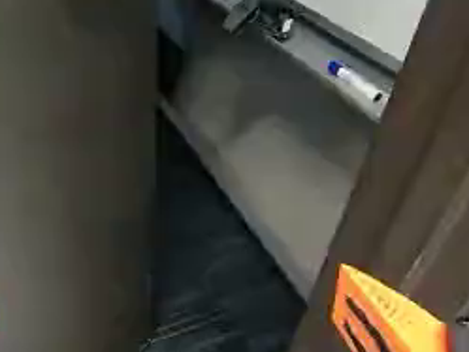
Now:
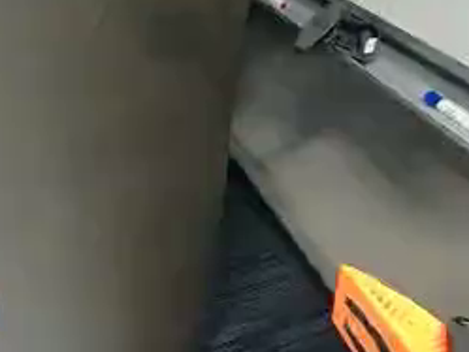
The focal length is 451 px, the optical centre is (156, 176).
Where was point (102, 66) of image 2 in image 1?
[23, 25]
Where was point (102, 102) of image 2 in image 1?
[26, 57]
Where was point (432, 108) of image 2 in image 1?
[334, 76]
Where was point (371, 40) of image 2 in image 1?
[288, 20]
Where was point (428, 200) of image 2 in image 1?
[344, 163]
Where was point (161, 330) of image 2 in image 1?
[104, 283]
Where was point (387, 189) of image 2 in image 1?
[312, 157]
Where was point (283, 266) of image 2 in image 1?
[230, 238]
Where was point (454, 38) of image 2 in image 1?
[349, 14]
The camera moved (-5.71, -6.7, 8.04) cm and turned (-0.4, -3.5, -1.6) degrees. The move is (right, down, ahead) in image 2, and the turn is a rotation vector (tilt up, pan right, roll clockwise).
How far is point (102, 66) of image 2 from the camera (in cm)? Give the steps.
Same point in image 1: (23, 25)
Lens distortion: small
Without the rotation = (23, 25) rotated by (0.4, 3.5, 1.6) degrees = (56, 21)
Shift in x = 56 − 102 = -46 px
Pixels from centre = 56 − 156 = -100 px
Depth = (focal length × move right − pixels from centre × move ahead) / shift = (451 × (-5.71) − (-100) × 8.04) / (-46) = (-2575.21 − (-804)) / (-46) = -1771.21 / (-46) = 38.5 cm
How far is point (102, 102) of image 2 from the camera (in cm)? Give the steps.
Same point in image 1: (26, 57)
Lens distortion: small
Without the rotation = (26, 57) rotated by (0.4, 3.5, 1.6) degrees = (58, 52)
Shift in y = 52 − 102 = -50 px
Pixels from centre = 52 − 176 = -124 px
Depth = (focal length × move down − pixels from centre × move ahead) / shift = (451 × (-6.7) − (-124) × 8.04) / (-50) = (-3021.7 − (-996.96)) / (-50) = -2024.74 / (-50) = 40.5 cm
